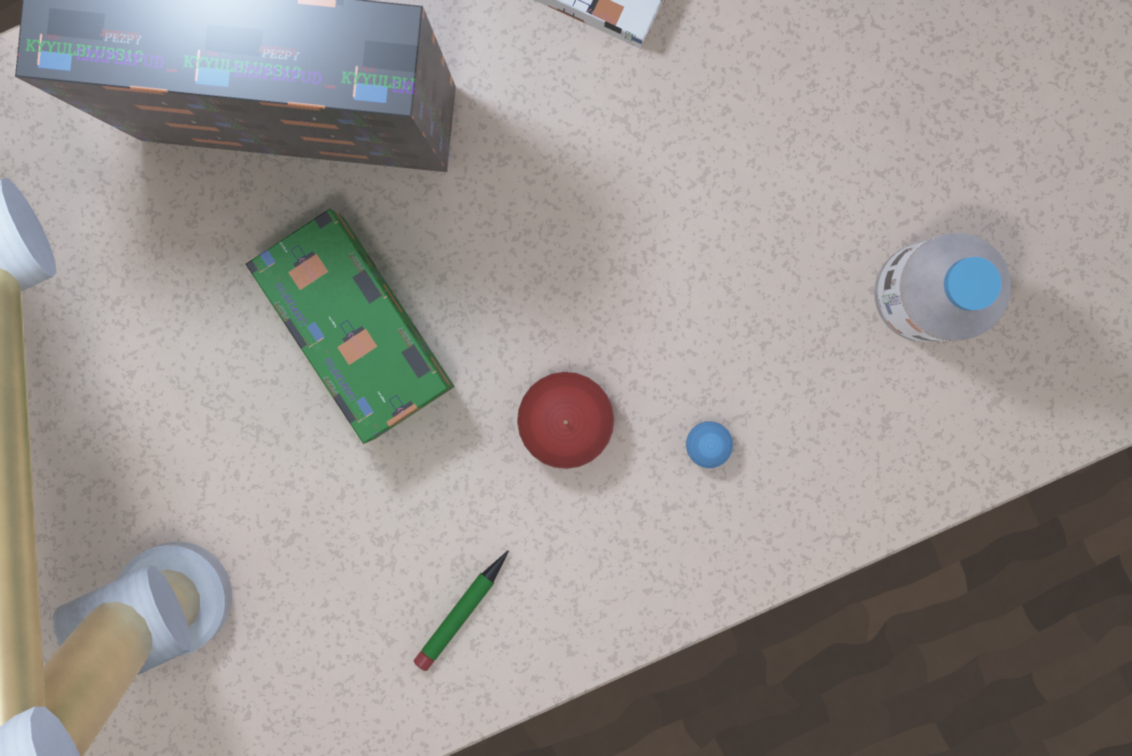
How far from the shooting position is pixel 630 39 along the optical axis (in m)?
1.225

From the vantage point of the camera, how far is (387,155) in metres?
1.169

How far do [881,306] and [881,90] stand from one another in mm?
141

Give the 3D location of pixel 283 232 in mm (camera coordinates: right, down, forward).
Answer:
(-182, -94, 1244)

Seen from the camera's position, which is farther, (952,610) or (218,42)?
(952,610)

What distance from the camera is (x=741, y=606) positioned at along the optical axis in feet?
4.090

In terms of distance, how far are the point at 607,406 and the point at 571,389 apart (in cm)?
2.6

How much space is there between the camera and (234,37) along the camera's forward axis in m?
0.958

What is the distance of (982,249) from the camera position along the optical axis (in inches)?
44.18

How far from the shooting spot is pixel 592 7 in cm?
120.5

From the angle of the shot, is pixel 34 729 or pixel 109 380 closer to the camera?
pixel 34 729

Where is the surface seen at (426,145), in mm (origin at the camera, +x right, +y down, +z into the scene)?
(-79, -131, 1088)

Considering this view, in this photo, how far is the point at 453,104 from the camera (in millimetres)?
1235

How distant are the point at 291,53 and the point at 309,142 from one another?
181 millimetres

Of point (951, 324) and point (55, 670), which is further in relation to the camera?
point (951, 324)

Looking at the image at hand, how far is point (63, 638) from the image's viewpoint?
1.066 m

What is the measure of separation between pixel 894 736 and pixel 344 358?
3.271 feet
